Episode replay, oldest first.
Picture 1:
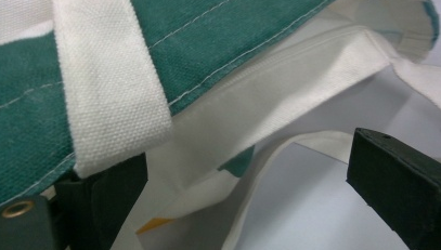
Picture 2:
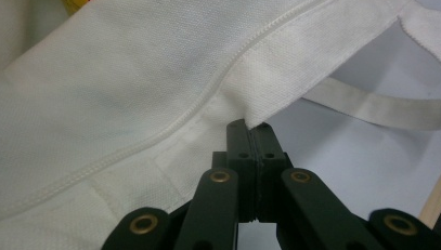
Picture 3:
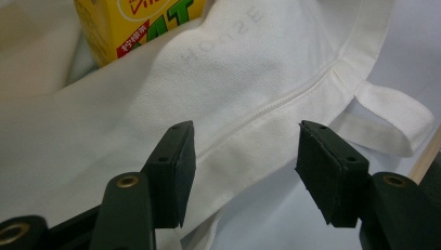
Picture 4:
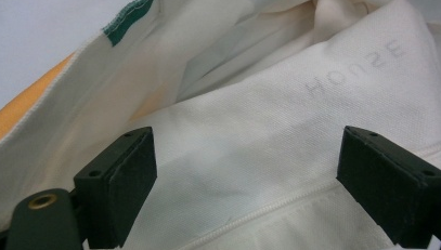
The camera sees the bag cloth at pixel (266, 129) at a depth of 124 mm.
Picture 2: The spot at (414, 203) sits 159 mm from the camera.
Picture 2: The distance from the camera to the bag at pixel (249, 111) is 95 mm.
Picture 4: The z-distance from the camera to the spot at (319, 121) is 118 mm.
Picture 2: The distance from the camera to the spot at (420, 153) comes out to 179 mm.
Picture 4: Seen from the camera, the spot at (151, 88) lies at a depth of 146 mm.
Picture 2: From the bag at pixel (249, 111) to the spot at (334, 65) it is 37 mm.
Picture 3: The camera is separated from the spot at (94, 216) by 61 mm.
